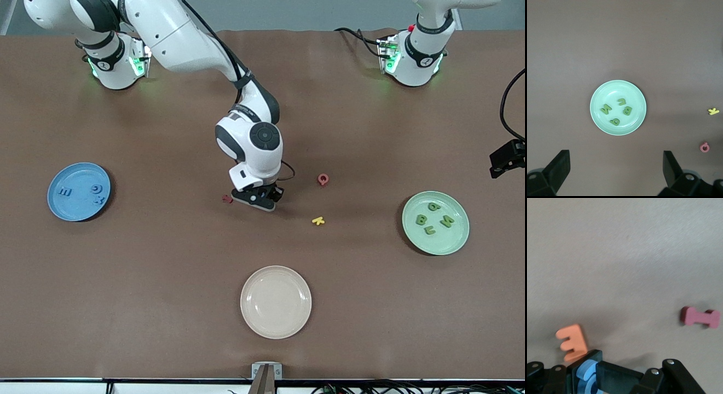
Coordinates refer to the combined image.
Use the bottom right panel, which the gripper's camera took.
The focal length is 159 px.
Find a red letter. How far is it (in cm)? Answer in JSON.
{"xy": [699, 317], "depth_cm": 14.4}
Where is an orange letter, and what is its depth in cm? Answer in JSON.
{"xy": [572, 341], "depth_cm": 14.1}
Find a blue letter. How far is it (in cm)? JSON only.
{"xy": [586, 371], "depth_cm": 11.5}
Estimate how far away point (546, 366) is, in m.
0.150
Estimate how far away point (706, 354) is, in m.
0.154
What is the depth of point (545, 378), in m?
0.104
